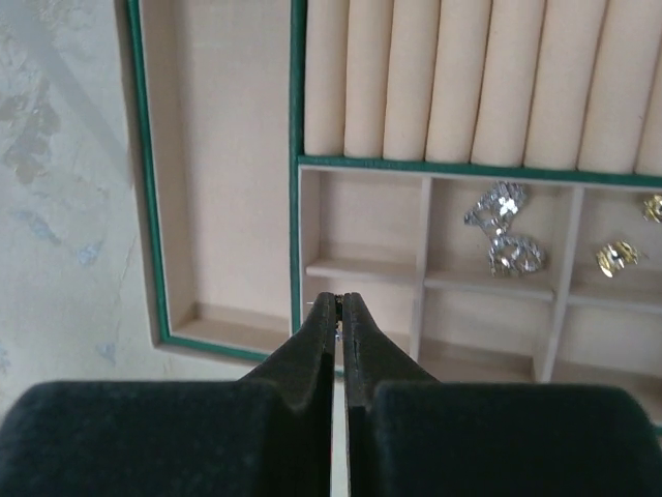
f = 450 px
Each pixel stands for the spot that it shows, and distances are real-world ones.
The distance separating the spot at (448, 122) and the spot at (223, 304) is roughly 13.2 cm.
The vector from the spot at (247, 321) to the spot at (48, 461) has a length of 18.4 cm.
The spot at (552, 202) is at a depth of 15.5 cm.
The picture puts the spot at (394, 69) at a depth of 15.0 cm.
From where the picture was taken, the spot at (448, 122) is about 14.9 cm away.
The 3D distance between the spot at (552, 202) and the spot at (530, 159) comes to 2.0 cm.
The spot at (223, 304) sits 21.7 cm from the camera.
